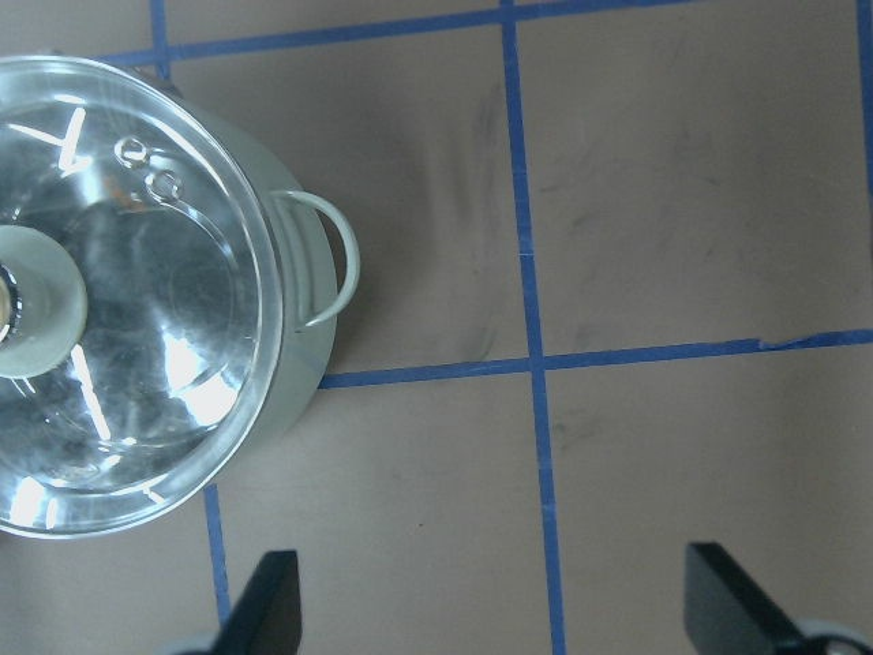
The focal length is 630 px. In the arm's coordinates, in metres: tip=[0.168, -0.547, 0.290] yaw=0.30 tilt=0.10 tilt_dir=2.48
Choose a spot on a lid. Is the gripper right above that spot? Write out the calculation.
Lid: pixel (138, 313)
Spot straight below the gripper: (481, 404)
Error right in the picture: about -0.189 m
Error up in the picture: about 0.067 m
Picture right, in the arm's axes = (cos(yaw), sin(yaw)) = (cos(0.30), sin(0.30)) = (0.955, 0.296)
Picture up, in the arm's axes = (-sin(yaw), cos(yaw)) = (-0.296, 0.955)
Move = error right * picture right + error up * picture up = -0.189 * (0.955, 0.296) + 0.067 * (-0.296, 0.955) = (-0.200, 0.008) m
Target = tip + move = (0.168, -0.547) + (-0.200, 0.008) = (-0.032, -0.539) m
Distance to move = sqrt((-0.200)^2 + 0.008^2) = 0.200 m
Lined up (within 0.02 m)? 0.200 >= 0.02, so no
